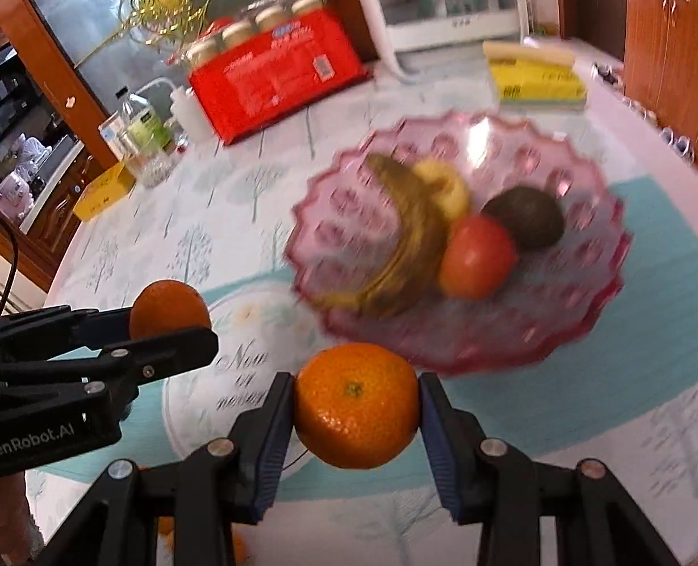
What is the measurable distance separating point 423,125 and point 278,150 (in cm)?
25.7

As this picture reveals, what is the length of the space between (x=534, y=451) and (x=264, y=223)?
36.8 cm

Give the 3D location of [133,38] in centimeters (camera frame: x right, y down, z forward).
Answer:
(-47.9, -54.5, 51.4)

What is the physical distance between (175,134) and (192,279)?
1.462 feet

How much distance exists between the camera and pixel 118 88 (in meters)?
0.597

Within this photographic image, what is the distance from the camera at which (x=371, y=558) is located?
18.7cm

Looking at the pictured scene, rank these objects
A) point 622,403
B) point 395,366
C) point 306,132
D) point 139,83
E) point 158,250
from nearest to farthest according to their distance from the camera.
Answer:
1. point 395,366
2. point 622,403
3. point 158,250
4. point 306,132
5. point 139,83

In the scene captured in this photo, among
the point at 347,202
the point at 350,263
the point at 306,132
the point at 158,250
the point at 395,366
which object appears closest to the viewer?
the point at 395,366

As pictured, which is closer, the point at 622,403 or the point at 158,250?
the point at 622,403

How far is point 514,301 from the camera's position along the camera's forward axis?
0.245m

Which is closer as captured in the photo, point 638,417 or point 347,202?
point 638,417

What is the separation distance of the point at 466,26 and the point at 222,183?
1.497 ft

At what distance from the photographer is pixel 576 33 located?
1.958 meters

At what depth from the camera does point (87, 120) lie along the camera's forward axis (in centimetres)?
62.0

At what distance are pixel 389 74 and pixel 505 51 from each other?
24.9 cm

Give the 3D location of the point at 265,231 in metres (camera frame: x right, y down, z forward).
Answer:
(-0.099, -0.061, 0.401)

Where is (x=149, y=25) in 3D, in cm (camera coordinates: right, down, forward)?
(-43.0, -55.4, 49.6)

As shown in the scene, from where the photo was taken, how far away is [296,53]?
48.7 centimetres

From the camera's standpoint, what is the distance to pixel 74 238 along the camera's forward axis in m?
0.637

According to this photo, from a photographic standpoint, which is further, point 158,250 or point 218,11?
point 218,11

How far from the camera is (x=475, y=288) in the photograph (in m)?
0.232

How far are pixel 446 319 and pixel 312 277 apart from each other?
104 millimetres

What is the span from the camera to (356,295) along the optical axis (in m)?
0.239
